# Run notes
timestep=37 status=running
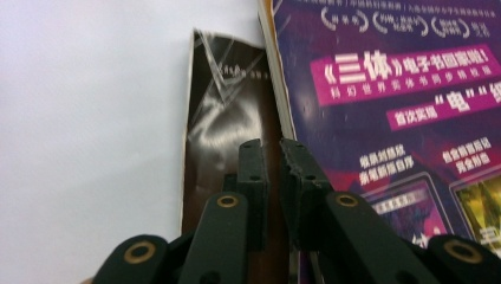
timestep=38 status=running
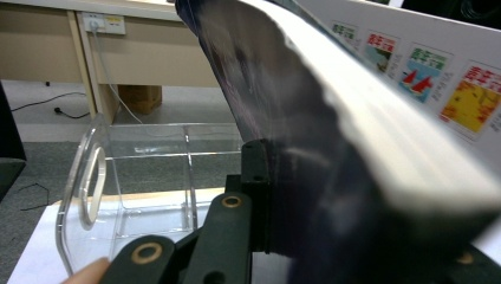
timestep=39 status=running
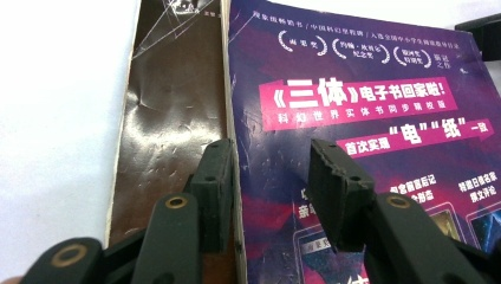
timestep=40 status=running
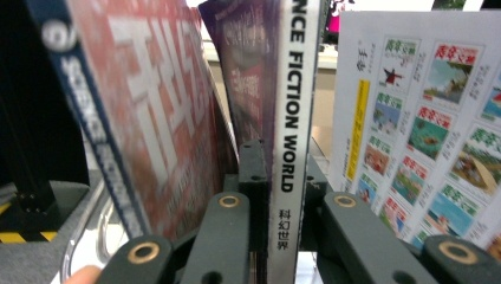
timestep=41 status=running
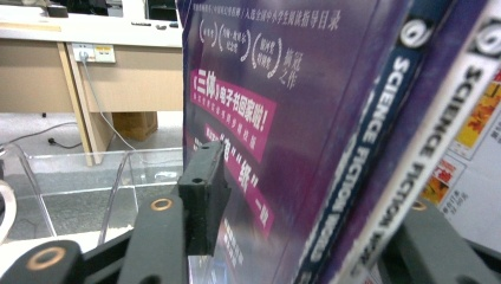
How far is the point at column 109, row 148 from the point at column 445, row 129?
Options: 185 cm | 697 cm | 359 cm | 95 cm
185 cm
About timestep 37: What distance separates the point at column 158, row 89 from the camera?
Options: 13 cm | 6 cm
13 cm
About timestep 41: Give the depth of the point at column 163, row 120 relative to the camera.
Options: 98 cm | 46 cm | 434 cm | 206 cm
206 cm
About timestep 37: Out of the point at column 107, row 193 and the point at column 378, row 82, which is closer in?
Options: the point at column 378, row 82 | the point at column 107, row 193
the point at column 107, row 193
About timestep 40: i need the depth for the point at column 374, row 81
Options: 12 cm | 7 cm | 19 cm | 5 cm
19 cm
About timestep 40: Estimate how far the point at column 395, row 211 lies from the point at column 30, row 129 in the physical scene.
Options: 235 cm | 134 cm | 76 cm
134 cm
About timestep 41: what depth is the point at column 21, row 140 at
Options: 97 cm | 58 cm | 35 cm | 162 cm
162 cm
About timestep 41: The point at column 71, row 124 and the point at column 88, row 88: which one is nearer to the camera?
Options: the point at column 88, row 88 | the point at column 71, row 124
the point at column 88, row 88
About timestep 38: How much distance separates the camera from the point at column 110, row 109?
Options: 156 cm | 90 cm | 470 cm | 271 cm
156 cm
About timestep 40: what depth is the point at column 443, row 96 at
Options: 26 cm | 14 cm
14 cm
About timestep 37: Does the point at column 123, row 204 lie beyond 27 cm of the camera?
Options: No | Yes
No
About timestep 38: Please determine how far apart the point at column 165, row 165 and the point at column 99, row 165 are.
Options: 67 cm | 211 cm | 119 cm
119 cm
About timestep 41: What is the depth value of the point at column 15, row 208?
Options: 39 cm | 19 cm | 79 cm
19 cm
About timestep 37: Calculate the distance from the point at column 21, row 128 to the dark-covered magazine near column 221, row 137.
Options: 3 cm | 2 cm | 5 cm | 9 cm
9 cm
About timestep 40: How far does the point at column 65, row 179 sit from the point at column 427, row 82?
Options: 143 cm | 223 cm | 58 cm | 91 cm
143 cm
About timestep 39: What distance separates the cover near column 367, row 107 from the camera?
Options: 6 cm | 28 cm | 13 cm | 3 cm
13 cm
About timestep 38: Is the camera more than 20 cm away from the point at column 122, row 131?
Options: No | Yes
Yes
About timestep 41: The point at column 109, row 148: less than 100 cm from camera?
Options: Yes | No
No
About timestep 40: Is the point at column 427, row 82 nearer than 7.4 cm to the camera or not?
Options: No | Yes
No
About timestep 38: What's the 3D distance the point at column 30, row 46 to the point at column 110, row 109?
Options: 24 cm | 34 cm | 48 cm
48 cm
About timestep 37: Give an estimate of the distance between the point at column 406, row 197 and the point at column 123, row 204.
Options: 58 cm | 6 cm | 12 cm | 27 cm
12 cm
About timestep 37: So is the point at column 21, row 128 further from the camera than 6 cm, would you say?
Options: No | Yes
Yes
